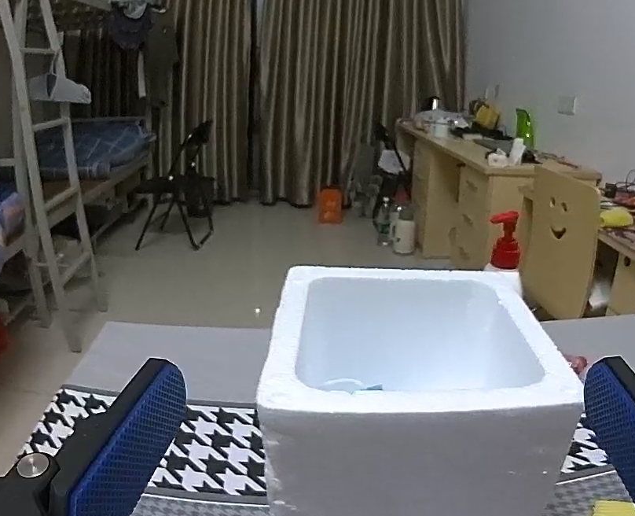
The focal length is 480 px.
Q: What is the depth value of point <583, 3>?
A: It's 183.9 cm away.
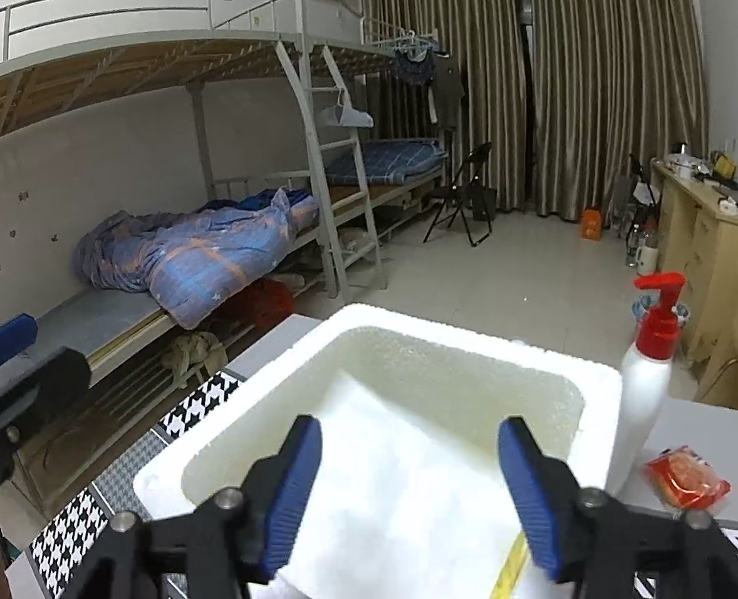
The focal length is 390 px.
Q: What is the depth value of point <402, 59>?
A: It's 243.9 cm away.
